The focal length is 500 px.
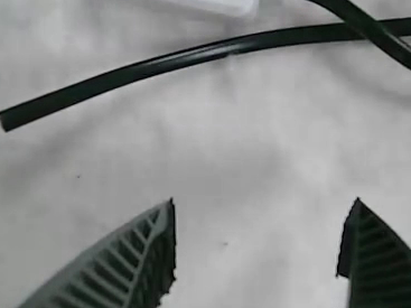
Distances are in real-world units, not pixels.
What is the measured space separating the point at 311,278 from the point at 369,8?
8.0cm

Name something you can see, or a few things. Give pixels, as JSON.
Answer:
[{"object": "black cable", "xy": [216, 53]}]

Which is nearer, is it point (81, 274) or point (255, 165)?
point (81, 274)

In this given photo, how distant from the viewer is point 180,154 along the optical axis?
0.508ft

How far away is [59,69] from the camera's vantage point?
16.0 centimetres

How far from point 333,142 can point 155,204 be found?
57mm

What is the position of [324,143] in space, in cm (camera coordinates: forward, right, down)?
(14.8, 3.5, -0.3)

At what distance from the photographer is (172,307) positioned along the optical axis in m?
0.158

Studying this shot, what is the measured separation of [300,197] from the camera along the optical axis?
0.150 m

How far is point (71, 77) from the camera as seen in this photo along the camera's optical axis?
6.26 inches

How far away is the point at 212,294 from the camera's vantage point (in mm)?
156

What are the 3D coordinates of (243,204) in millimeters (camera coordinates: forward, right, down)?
(153, 11, 15)

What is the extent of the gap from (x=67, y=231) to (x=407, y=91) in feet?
0.365

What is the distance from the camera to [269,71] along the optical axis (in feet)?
0.489

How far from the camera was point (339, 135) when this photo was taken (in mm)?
147

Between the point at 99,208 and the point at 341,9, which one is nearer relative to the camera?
the point at 341,9

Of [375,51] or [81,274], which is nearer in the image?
[81,274]

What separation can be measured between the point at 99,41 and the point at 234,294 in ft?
0.288
